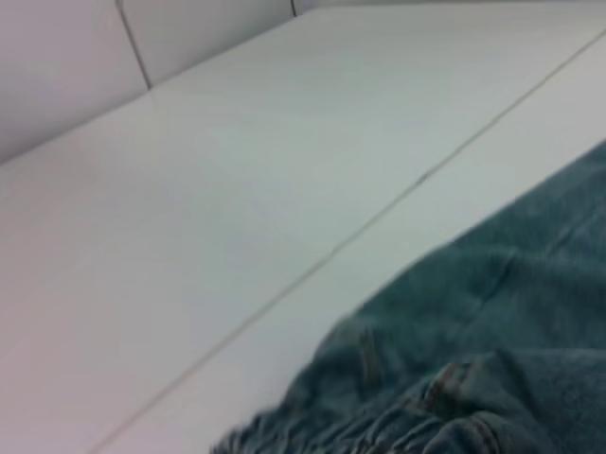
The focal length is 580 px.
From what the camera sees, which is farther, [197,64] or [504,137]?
[197,64]

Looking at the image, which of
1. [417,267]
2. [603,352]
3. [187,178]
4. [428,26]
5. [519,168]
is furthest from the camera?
[428,26]

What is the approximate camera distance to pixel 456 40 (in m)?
0.748

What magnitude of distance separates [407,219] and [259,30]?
0.682m

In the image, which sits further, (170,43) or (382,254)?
(170,43)

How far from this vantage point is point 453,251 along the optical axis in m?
0.376

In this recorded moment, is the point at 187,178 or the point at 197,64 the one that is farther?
the point at 197,64

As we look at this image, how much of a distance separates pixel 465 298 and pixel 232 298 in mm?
157

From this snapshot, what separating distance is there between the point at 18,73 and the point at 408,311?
2.107ft

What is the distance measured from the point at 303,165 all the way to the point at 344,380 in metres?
0.279

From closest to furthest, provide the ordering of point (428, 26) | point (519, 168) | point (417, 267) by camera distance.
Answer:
1. point (417, 267)
2. point (519, 168)
3. point (428, 26)

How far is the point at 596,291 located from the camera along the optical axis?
32.3 centimetres

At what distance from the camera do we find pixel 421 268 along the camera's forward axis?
1.204 feet

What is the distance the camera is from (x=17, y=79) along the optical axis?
2.472ft

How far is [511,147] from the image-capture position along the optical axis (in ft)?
1.601

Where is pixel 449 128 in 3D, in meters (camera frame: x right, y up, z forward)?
(0.143, 0.095, 0.542)

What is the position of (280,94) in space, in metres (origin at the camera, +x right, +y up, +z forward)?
(-0.020, 0.173, 0.736)

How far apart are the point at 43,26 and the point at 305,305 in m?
0.593

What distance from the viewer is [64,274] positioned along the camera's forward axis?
0.486 metres

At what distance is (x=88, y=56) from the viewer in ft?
2.645

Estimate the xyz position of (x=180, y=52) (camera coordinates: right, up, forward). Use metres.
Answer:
(-0.181, 0.278, 0.907)

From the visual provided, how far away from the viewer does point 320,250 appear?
1.402 feet

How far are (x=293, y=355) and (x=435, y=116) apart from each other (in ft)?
1.063
